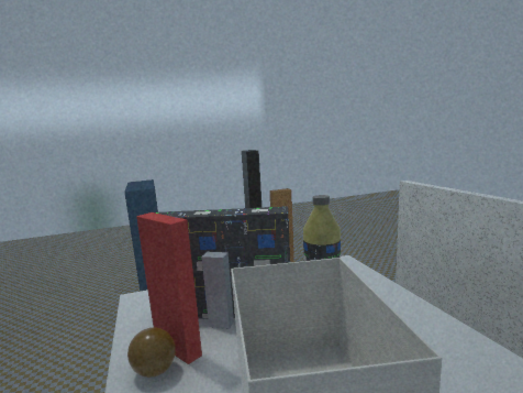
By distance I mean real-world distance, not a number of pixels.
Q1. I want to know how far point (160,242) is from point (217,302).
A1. 16.6 cm

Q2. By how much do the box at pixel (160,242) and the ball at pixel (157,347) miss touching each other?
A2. 0.7 cm

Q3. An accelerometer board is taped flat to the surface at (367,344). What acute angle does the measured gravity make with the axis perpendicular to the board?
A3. 90°

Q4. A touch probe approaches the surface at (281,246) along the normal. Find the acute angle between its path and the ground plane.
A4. 0°

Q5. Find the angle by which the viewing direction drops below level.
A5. 11°

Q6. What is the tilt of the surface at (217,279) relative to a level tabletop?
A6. 90°

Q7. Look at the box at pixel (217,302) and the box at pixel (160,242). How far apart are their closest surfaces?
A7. 6.0 cm

